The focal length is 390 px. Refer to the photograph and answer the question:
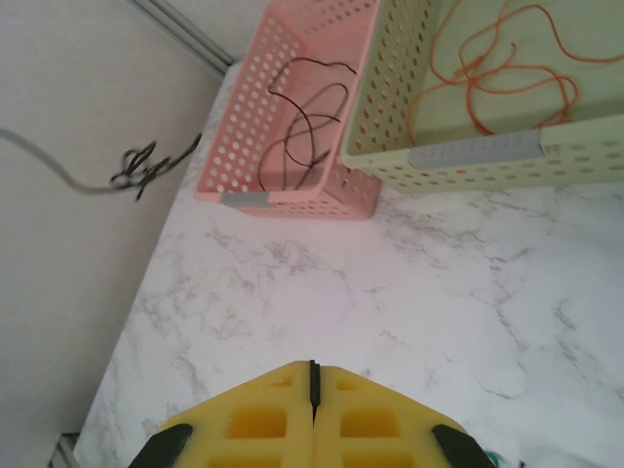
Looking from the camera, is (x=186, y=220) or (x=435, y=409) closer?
(x=435, y=409)

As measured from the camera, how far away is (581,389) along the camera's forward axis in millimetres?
222

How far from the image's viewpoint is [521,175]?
26.5 centimetres

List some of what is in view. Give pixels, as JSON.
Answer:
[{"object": "red-orange cable", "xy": [487, 73]}]

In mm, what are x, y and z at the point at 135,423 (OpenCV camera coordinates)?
(-234, 247, 505)

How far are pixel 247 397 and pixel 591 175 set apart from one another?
266 mm

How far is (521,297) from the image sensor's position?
0.260 metres

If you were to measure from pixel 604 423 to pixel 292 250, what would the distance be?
297 mm

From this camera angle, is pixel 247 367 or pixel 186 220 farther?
pixel 186 220

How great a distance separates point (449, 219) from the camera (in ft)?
1.035

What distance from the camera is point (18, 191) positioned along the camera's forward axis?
0.558 meters

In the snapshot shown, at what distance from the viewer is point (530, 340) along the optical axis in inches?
9.73

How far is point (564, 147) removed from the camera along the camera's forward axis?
207 millimetres

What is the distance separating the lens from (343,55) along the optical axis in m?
0.484

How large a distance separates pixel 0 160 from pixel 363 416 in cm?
66.8

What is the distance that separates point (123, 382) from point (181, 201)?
295 millimetres

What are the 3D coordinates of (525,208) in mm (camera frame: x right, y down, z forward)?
(155, -21, 279)

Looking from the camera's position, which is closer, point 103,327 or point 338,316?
point 338,316
